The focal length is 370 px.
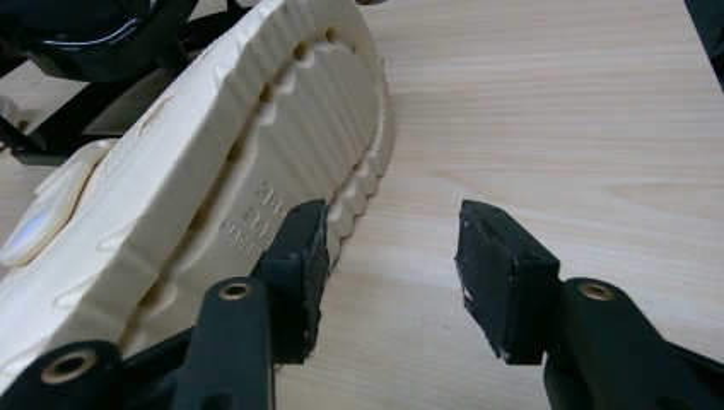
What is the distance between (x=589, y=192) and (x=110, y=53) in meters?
0.247

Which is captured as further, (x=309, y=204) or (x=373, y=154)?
(x=373, y=154)

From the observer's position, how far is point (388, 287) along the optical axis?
176 mm

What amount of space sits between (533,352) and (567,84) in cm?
21.5

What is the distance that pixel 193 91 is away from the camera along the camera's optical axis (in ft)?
0.397

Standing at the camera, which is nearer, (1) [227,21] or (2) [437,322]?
(2) [437,322]

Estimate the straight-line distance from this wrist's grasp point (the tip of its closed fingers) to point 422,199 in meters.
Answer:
0.097

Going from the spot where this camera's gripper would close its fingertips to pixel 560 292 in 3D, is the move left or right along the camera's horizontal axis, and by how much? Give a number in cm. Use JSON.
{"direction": "right", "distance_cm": 2.9}

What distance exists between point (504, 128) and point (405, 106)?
71 millimetres

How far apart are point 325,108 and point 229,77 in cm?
5.3

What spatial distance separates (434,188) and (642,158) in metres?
0.106

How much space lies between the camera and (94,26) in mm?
181

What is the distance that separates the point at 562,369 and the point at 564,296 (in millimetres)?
14

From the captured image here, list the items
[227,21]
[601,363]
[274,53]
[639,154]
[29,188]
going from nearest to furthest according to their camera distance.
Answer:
[601,363]
[274,53]
[639,154]
[29,188]
[227,21]

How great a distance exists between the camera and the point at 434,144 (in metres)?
0.230

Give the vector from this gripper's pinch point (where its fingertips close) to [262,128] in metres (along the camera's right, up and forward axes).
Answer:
(-0.045, 0.037, 0.024)

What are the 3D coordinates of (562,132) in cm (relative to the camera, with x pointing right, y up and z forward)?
(11.6, 4.2, 21.1)

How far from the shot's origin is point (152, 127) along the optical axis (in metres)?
0.125

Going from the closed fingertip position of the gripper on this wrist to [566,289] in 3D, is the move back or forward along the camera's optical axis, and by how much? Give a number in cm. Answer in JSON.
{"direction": "back", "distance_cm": 4.4}

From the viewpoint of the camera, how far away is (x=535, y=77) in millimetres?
247

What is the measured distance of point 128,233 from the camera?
99 millimetres

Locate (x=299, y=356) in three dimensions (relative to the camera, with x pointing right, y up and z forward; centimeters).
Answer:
(-1.3, -3.1, 7.7)

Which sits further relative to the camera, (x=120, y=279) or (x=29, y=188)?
(x=29, y=188)

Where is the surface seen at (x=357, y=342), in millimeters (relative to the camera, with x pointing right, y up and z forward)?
(-1, -60, 163)

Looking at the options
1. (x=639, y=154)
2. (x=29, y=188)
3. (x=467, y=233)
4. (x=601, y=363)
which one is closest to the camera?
(x=601, y=363)

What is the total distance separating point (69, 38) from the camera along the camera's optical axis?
0.182 metres

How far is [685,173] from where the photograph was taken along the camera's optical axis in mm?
176
